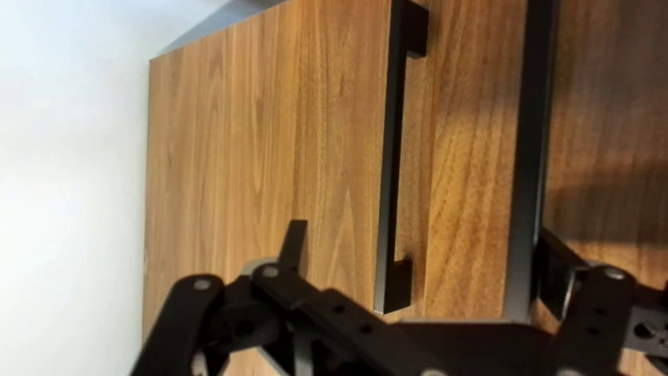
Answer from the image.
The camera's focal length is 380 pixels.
Q1. camera to the spot at (162, 53) distance pls
In centimeters, please.
A1. 66.4

Q2. What's the distance from my viewpoint to the spot at (520, 45) (centimeters)?
A2. 23.2

Q3. Given the spot at (112, 306) and the spot at (395, 185), return the one farther from the camera.
A3. spot at (112, 306)

Q4. Compare the depth of the spot at (253, 227) and the spot at (188, 241). Which is farther?
A4. spot at (188, 241)

